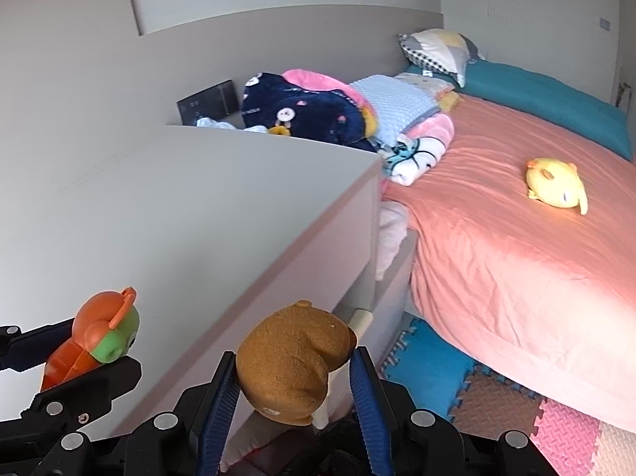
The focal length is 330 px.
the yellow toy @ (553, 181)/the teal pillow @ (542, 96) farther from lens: The teal pillow
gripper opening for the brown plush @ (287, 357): 32 millimetres
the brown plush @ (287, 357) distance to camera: 104 millimetres
